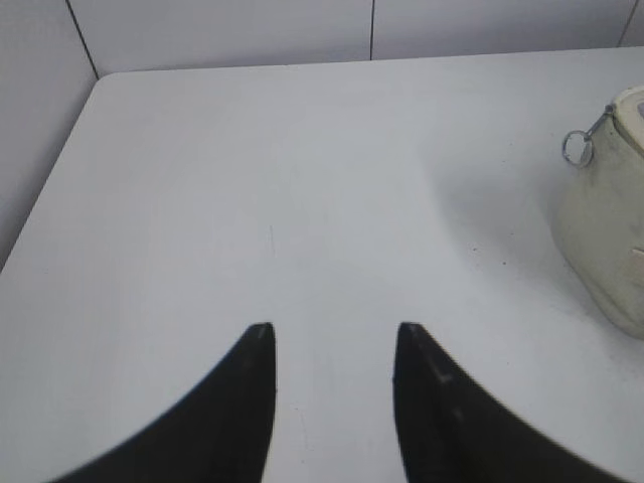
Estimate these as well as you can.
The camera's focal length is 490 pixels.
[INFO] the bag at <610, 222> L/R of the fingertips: Right.
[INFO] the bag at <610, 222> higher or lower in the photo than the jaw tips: Higher.
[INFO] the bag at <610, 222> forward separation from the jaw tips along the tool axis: 0.25 meters.
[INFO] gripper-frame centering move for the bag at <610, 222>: Right by 0.21 meters / down by 0.06 meters.
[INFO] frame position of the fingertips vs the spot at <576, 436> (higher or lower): Higher.
